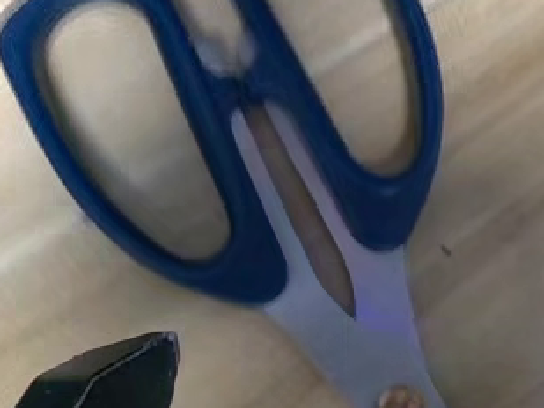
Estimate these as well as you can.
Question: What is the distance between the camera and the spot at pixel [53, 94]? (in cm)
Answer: 16.1 centimetres

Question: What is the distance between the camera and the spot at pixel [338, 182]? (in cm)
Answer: 14.6 centimetres

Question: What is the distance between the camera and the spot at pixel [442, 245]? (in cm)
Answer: 14.7 centimetres

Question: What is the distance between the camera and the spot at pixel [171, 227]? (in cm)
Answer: 15.1 centimetres

